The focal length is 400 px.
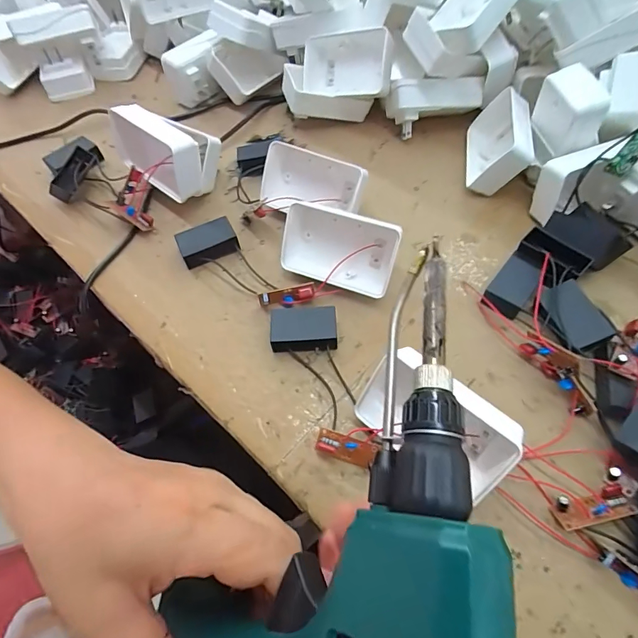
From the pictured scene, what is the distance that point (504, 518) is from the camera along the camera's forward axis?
0.242 m

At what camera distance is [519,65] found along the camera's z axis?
392mm

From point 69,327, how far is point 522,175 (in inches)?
26.29

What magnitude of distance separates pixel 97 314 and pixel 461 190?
1.878ft

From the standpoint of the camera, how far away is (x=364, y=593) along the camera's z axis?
114 mm

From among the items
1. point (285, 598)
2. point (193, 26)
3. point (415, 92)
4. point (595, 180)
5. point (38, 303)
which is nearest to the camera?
point (285, 598)

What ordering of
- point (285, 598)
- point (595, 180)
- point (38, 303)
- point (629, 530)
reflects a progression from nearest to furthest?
point (285, 598) → point (629, 530) → point (595, 180) → point (38, 303)

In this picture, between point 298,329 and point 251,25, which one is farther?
point 251,25

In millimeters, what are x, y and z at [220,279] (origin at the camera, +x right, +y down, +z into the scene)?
(-84, -34, 343)

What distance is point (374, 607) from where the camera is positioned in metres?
0.110

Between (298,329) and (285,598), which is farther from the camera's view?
(298,329)

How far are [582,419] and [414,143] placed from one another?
301 millimetres

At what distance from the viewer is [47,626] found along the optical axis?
190mm

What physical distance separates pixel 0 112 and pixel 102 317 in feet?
1.034

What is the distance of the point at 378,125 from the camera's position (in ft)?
1.441

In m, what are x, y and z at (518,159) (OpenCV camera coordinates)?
(0.167, -0.133, 0.334)

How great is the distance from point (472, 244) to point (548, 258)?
6.8 centimetres

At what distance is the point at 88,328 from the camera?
65.1 cm

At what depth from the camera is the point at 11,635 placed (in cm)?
17.7

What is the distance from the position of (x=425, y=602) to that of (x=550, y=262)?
0.876ft

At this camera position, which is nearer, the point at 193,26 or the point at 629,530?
the point at 629,530

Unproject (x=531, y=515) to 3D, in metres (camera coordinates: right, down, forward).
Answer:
(0.128, 0.118, 0.242)

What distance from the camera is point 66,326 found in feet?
2.125
